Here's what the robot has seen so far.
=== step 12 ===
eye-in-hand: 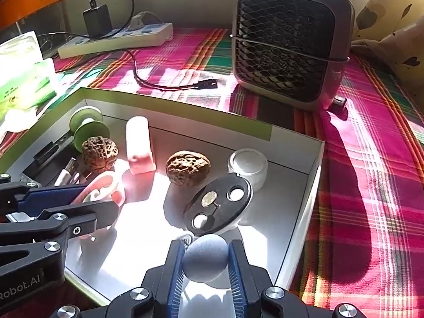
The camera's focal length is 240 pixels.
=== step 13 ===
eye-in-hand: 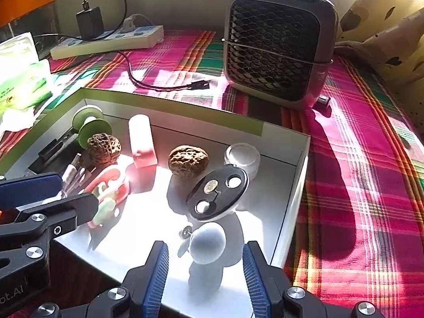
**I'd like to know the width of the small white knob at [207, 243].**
Something like 2.3 cm.

